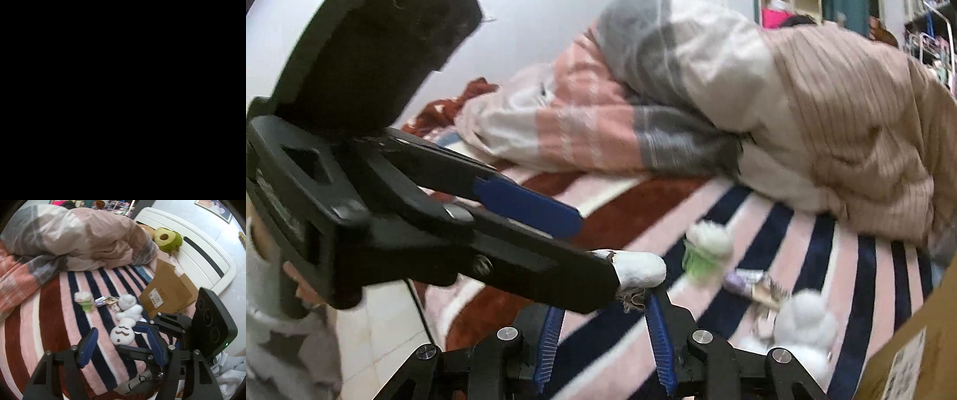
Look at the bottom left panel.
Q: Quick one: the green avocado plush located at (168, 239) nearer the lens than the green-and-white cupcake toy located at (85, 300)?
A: No.
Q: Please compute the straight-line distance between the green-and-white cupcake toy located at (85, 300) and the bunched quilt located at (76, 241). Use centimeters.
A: Somewhere around 19.3 cm.
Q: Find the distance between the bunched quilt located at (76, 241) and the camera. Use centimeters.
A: Looks like 22.0 cm.
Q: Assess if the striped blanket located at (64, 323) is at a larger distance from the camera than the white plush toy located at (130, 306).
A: No.
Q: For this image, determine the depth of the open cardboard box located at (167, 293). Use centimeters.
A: The open cardboard box located at (167, 293) sits about 25.9 cm away.
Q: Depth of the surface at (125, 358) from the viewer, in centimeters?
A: The surface at (125, 358) sits about 21.8 cm away.
